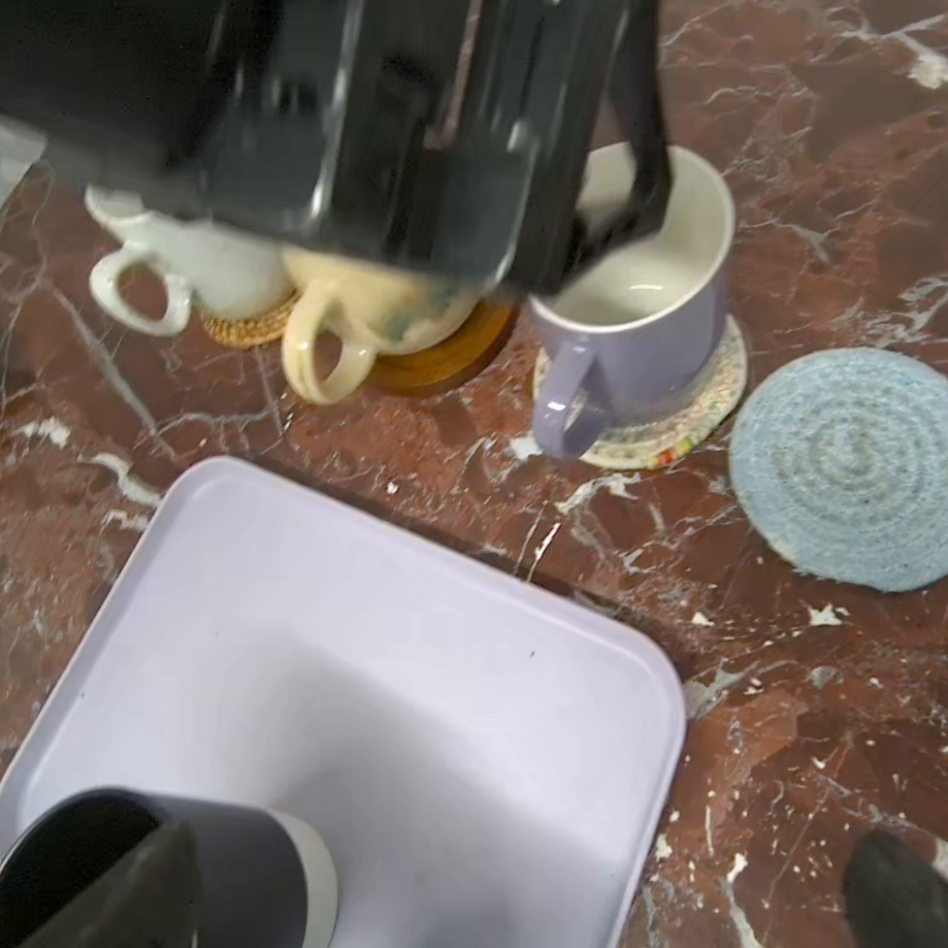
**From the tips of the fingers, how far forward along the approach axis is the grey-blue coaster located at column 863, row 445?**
The along-axis distance from the fingertips to the grey-blue coaster located at column 863, row 445 works out to 20.6 cm.

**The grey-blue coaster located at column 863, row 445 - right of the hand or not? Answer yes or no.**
yes

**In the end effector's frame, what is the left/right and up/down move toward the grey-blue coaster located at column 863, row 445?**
The in-plane displacement from the gripper axis to the grey-blue coaster located at column 863, row 445 amounts to 15.3 cm to the right and 2.7 cm down.

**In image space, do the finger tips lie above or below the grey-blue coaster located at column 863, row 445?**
In the image, the finger tips are below the grey-blue coaster located at column 863, row 445.

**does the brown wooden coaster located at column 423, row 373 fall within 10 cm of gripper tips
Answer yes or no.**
no

